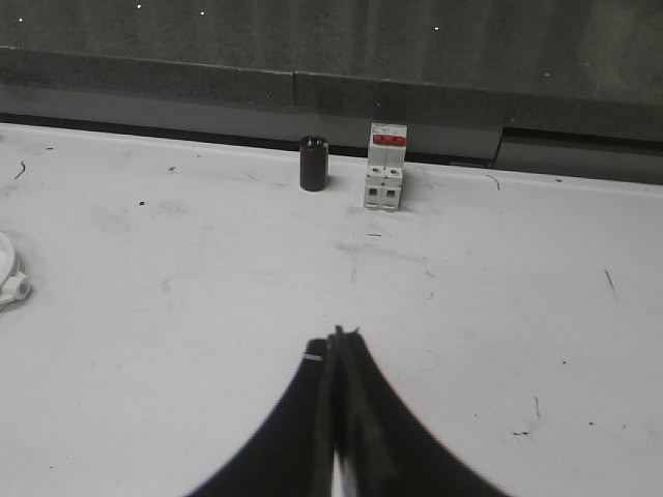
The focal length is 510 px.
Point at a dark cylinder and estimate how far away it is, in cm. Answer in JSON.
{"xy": [314, 147], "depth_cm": 50.7}
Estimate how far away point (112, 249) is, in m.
0.461
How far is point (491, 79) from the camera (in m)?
0.532
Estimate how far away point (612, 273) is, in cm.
45.9
